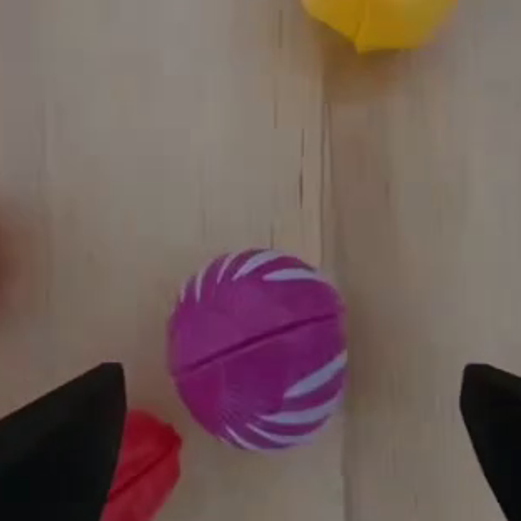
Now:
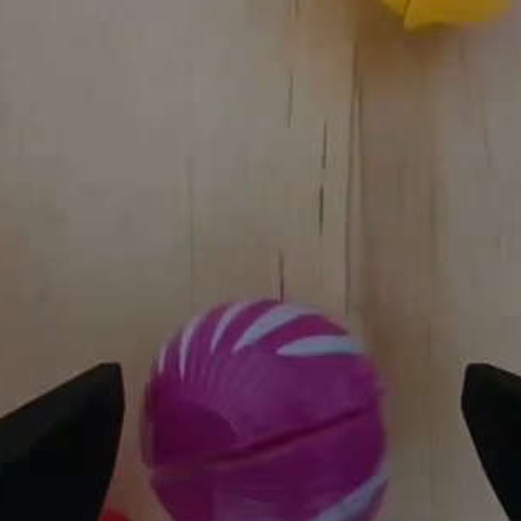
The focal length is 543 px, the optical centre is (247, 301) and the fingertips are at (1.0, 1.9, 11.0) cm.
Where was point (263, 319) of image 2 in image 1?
[253, 259]
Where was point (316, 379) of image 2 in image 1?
[289, 296]
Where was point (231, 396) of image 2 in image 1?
[230, 310]
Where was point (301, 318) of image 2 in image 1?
[281, 258]
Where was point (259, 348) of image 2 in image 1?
[250, 277]
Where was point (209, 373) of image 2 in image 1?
[216, 296]
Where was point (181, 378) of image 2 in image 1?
[196, 301]
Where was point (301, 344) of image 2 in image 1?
[279, 273]
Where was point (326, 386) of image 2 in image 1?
[296, 300]
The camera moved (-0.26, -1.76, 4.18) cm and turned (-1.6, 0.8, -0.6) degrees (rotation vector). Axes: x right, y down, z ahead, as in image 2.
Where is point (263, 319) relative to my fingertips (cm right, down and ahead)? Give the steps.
In image 1: (253, 259)
Lens distortion: small
Without the rotation = (253, 259) rotated by (1.6, -0.8, 0.6) degrees = (246, 244)
Shift in y = 244 - 319 = -75 px
Pixels from centre = 244 - 301 = -57 px
Depth = (focal length * move down - pixels from centre * move ahead) / shift = (543 * (-1.76) - (-57) * 4.18) / (-75) = (-955.68 - (-238.26)) / (-75) = -717.42 / (-75) = 9.6 cm
Right of the camera = (x - centre x) * depth / focal length = (263 - 247) * 9.6 / 543 = 0.3 cm
Down from the camera = (y - centre y) * depth / focal length = (319 - 301) * 9.6 / 543 = 0.3 cm
From the fingertips = (right, down, depth) - fingertips = (0.3, 0.3, 9.6) - (1.0, 1.9, 11.0) = (-0.7, -1.6, -1.4) cm
Between the fingers? no
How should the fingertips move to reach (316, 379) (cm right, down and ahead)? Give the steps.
In image 1: (289, 296)
Lens distortion: small
Without the rotation = (289, 296) rotated by (1.6, -0.8, 0.6) degrees = (282, 281)
Shift in y = 281 - 379 = -98 px
Pixels from centre = 281 - 301 = -20 px
Depth = (focal length * move down - pixels from centre * move ahead) / shift = (543 * (-1.76) - (-20) * 4.18) / (-98) = (-955.68 - (-83.6)) / (-98) = -872.08 / (-98) = 8.9 cm
Right of the camera = (x - centre x) * depth / focal length = (316 - 247) * 8.9 / 543 = 1.1 cm
Down from the camera = (y - centre y) * depth / focal length = (379 - 301) * 8.9 / 543 = 1.3 cm
From the fingertips = (right, down, depth) - fingertips = (1.1, 1.3, 8.9) - (1.0, 1.9, 11.0) = (0.1, -0.6, -2.1) cm
Between the fingers? maybe
